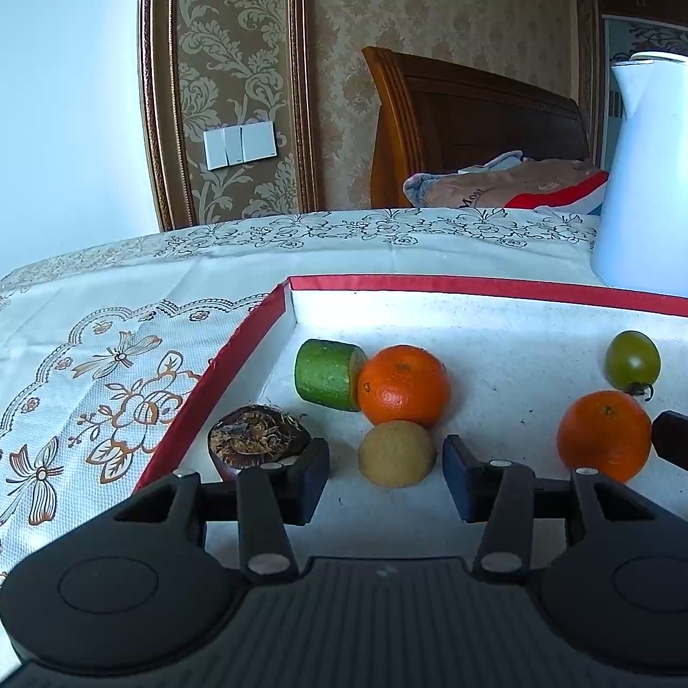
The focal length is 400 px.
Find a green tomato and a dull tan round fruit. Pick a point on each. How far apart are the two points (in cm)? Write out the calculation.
Green tomato: at (632, 359), depth ≈ 18.5 cm
Dull tan round fruit: at (397, 452), depth ≈ 15.0 cm
Gap in the image plane ≈ 13.4 cm
Depth gap = 18.5 - 15.0 = 3.5 cm
Distance = √(gap in the image plane² + depth gap²) = √(13.4² + 3.5²) = 13.8 cm
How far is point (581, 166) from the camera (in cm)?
151.7
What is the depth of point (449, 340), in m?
0.25
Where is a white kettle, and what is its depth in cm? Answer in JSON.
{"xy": [676, 213], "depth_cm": 25.2}
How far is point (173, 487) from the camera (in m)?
0.09
